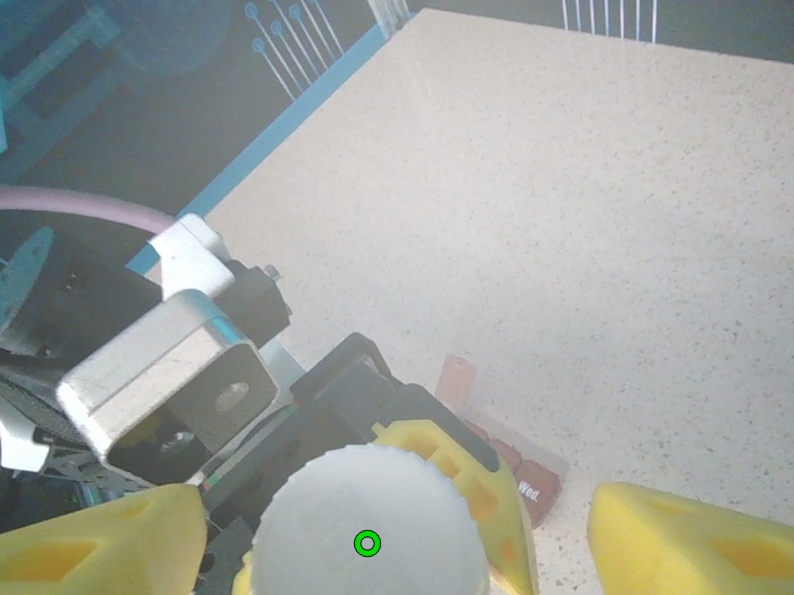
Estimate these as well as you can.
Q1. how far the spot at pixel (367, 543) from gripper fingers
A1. 0.010 m.

